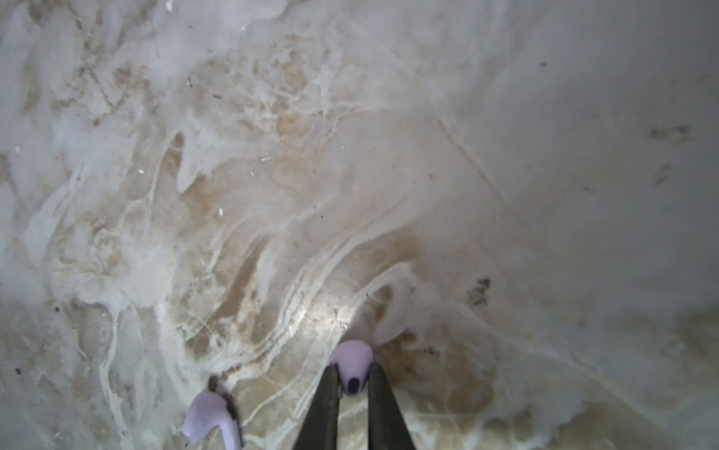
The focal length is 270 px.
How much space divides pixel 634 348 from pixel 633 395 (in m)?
0.014

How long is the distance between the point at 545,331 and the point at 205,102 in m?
0.134

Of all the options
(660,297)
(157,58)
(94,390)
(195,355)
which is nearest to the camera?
(660,297)

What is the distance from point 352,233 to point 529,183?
0.178 ft

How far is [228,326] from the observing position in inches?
4.48

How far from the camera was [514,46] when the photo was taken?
0.072 meters

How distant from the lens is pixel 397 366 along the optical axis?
98 mm

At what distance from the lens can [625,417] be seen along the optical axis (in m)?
0.082

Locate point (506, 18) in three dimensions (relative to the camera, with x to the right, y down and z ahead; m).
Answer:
(0.038, -0.050, 0.072)

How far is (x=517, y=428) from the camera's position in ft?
0.299

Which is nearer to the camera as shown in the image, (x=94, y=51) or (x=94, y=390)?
(x=94, y=51)

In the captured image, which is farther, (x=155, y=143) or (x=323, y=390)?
(x=155, y=143)

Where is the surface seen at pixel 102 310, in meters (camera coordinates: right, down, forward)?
(-0.128, 0.040, 0.133)

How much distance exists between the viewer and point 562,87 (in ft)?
0.235

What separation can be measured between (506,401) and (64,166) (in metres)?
0.201

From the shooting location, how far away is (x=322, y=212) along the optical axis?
0.094 metres

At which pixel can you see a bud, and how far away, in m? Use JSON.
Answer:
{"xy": [352, 357], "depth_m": 0.095}

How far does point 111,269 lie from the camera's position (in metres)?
0.125
